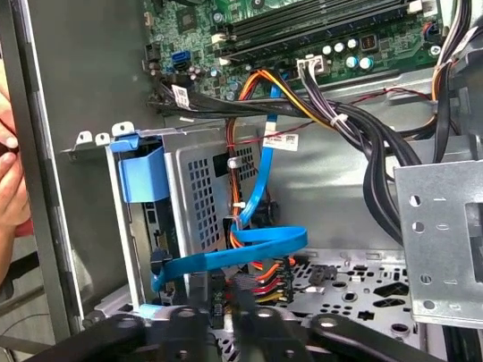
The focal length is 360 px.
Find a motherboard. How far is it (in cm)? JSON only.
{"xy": [240, 4], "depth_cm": 30.9}
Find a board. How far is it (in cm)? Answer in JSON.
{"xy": [181, 28], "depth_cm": 34.1}
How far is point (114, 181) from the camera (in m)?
0.223
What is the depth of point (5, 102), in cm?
46.0
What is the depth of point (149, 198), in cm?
20.4
